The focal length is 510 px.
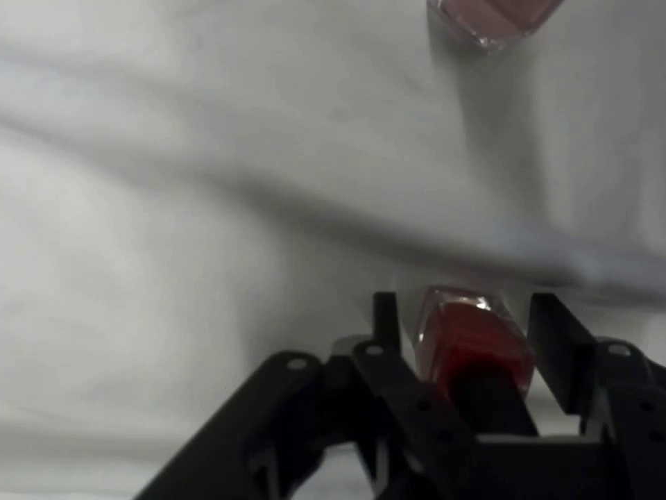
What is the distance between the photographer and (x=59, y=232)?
0.179 meters

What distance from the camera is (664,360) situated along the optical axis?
0.172 metres

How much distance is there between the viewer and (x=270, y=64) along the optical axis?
0.159 meters

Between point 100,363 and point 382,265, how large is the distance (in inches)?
4.25

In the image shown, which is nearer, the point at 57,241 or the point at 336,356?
the point at 336,356

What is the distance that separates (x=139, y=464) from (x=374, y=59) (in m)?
0.170

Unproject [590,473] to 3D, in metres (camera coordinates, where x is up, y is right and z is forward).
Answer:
(-0.038, 0.044, 0.084)

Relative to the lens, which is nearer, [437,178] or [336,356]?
[336,356]

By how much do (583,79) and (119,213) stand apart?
155mm

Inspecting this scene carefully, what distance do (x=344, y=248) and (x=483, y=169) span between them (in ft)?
0.172

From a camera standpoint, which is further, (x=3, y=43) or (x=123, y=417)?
(x=123, y=417)

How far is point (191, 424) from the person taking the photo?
19.3 centimetres

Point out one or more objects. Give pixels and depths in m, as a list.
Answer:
- red bottle (468, 333): 0.140 m

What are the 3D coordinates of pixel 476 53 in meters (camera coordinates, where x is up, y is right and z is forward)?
(0.060, 0.044, 0.154)

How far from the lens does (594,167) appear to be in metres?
0.159

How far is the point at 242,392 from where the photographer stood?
0.109 metres

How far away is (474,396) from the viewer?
12.3 cm

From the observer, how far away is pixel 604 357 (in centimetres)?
11.8
